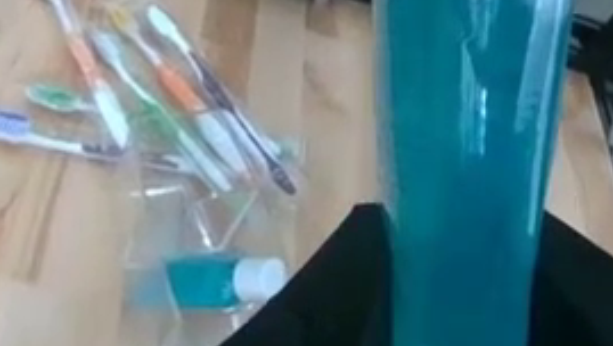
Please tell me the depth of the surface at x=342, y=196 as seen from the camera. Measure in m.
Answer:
About 0.552 meters
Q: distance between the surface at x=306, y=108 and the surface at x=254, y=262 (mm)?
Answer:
About 201 millimeters
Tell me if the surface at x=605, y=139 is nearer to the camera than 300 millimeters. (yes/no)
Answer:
No
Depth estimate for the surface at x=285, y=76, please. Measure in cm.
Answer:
About 59.5 centimeters
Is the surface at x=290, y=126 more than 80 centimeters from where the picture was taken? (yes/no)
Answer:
No
